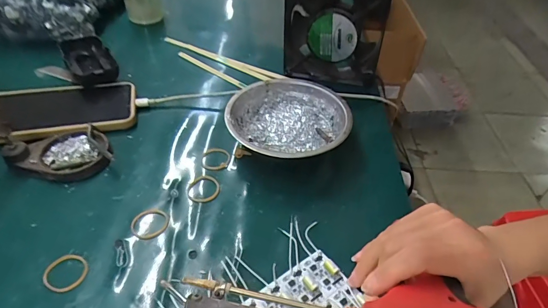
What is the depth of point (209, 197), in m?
0.350
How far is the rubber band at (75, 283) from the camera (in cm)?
28.6
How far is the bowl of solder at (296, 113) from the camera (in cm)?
38.8
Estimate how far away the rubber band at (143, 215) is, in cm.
32.0
